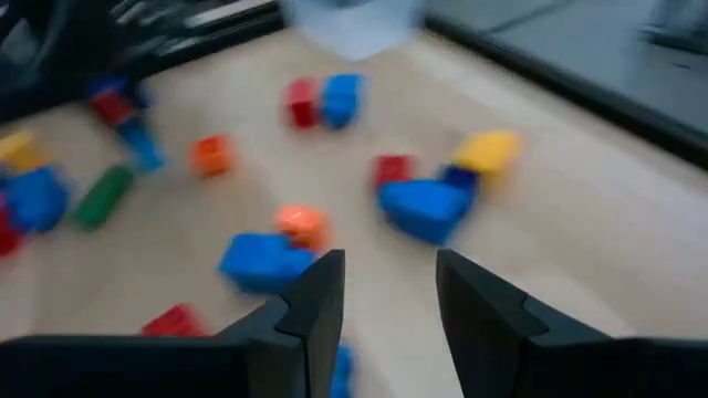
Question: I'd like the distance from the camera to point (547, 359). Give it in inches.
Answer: Roughly 2.1 in from the viewpoint.

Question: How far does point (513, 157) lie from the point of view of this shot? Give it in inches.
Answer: Depth: 12.6 in.

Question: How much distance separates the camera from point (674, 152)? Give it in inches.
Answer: It's about 11.7 in away.

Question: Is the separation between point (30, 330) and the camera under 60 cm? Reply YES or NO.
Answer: YES

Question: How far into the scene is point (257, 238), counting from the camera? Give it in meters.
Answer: The depth is 0.252 m.

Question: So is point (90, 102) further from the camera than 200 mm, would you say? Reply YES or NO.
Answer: YES

